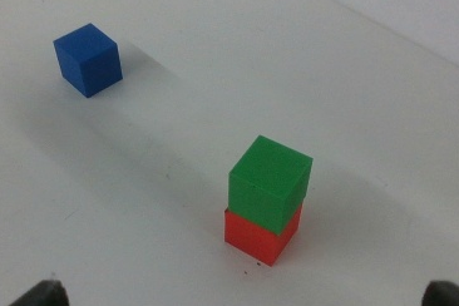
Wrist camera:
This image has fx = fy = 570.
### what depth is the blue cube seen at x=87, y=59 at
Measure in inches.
I'd say 23.7 in.

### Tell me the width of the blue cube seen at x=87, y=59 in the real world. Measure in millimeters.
I'd estimate 72 mm.

